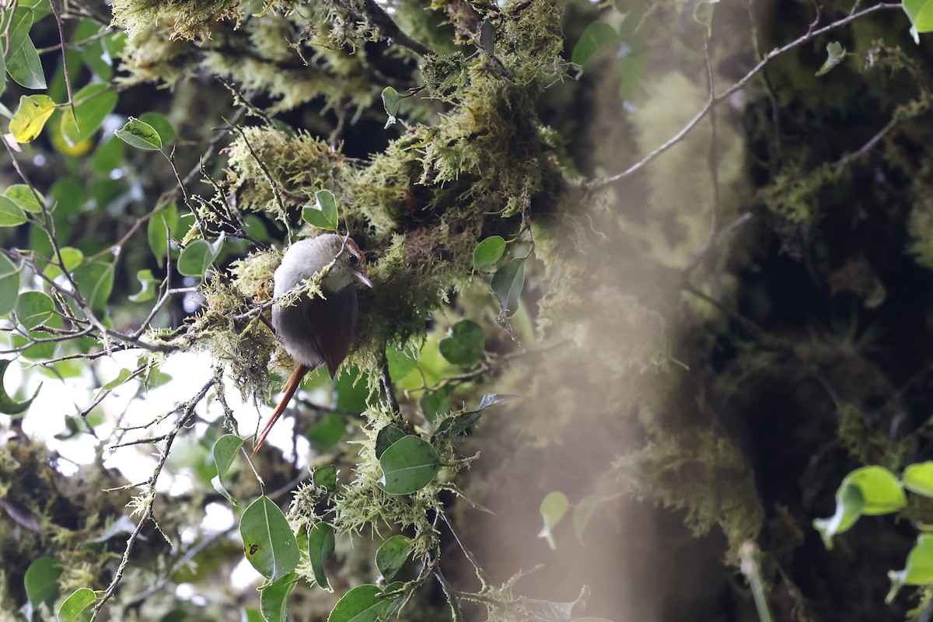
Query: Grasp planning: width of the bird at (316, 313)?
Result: Approximately 4.8 centimetres.
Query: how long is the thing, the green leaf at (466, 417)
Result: That's around 5.4 centimetres.
